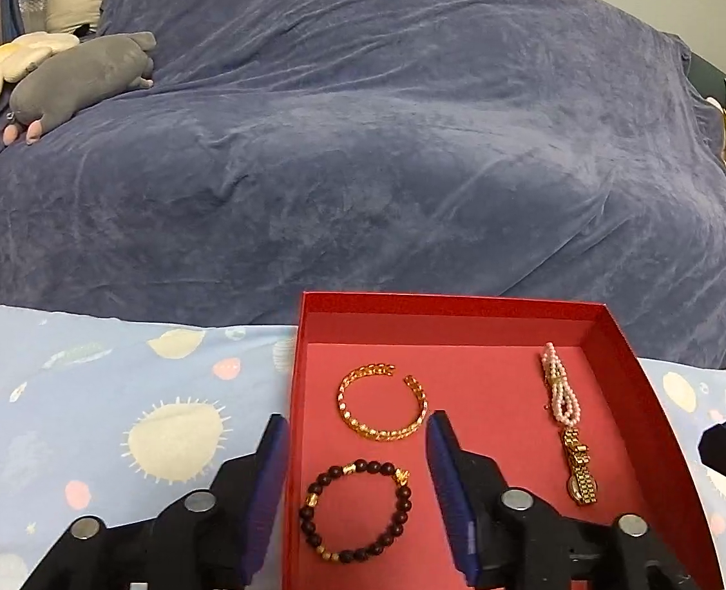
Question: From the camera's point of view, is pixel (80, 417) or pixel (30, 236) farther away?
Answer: Seen from the camera, of pixel (30, 236) and pixel (80, 417) the further one is pixel (30, 236).

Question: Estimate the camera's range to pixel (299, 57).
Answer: Relative to the camera, pixel (299, 57) sits at a depth of 87.2 centimeters.

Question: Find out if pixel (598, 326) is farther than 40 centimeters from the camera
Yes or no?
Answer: no

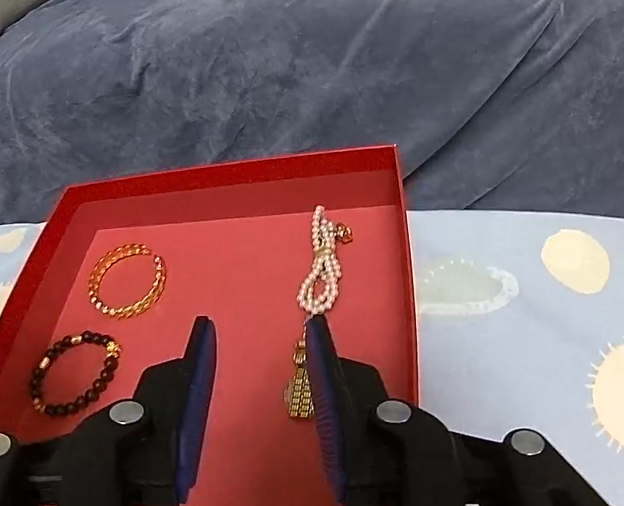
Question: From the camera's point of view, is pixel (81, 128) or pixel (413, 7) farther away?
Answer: Seen from the camera, of pixel (413, 7) and pixel (81, 128) the further one is pixel (81, 128).

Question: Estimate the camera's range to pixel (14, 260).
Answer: Relative to the camera, pixel (14, 260) sits at a depth of 32.2 centimeters.

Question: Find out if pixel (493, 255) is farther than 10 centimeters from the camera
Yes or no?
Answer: yes

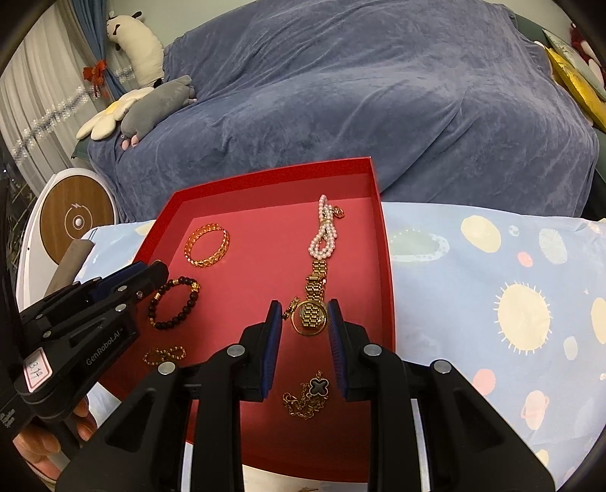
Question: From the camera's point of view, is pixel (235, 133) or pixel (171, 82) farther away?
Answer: Seen from the camera, of pixel (171, 82) and pixel (235, 133) the further one is pixel (171, 82).

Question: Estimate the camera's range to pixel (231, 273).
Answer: Relative to the camera, pixel (231, 273) sits at a depth of 21.8 centimeters.

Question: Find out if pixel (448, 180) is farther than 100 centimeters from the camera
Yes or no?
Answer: no

